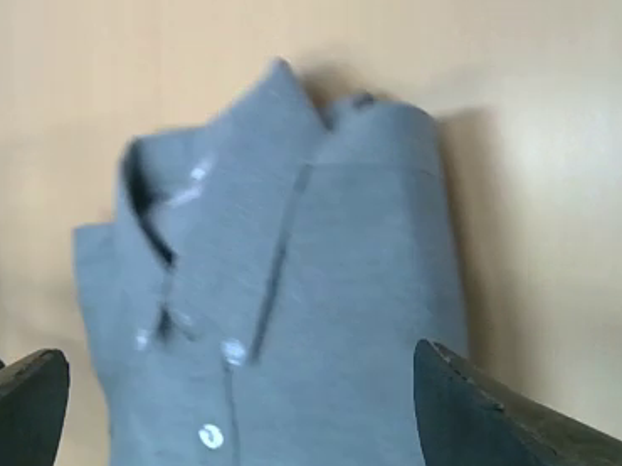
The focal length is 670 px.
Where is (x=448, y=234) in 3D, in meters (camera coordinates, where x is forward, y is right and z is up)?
(0.231, 0.046, -0.001)

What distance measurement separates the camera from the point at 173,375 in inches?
13.28

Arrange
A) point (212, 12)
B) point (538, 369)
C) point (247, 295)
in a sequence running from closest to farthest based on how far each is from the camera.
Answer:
point (538, 369) → point (247, 295) → point (212, 12)

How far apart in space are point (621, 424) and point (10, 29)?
507mm

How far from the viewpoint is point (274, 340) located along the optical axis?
0.874ft

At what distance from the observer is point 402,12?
0.259 m

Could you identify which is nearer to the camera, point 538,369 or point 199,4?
point 538,369

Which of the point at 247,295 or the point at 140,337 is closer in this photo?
the point at 247,295

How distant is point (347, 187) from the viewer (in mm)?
239

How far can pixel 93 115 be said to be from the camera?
1.422 ft

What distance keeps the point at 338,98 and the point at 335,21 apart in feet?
0.111

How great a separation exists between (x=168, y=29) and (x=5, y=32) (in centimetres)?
23.9

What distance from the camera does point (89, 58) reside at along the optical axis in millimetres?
431

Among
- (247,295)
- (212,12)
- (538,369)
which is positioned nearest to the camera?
(538,369)

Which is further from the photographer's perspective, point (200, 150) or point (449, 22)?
point (200, 150)

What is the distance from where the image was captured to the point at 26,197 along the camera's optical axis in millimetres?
524

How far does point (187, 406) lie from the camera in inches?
12.75

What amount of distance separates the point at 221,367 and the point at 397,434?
10.6 cm

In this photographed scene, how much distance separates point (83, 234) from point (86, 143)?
77mm

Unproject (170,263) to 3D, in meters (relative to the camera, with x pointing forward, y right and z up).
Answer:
(0.329, -0.070, -0.015)

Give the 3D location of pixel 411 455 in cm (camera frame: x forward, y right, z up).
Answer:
(21.3, 3.2, -7.2)

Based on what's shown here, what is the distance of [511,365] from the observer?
0.235 m

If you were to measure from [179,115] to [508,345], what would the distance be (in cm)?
21.8
